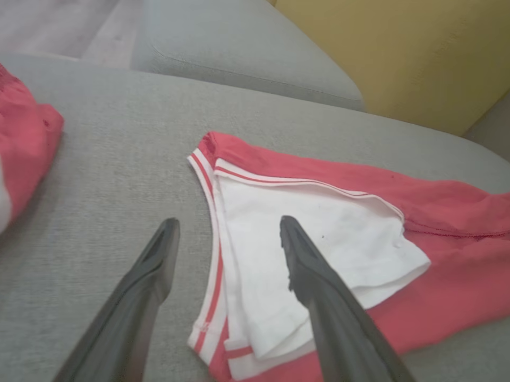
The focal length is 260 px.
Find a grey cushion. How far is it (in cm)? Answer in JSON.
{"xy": [222, 41], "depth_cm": 55.2}
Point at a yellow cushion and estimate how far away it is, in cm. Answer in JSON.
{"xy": [434, 54], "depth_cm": 55.5}
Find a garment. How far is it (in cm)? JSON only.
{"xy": [491, 242], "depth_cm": 23.1}
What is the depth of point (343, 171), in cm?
24.5
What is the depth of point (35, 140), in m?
0.15
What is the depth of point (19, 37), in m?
1.07
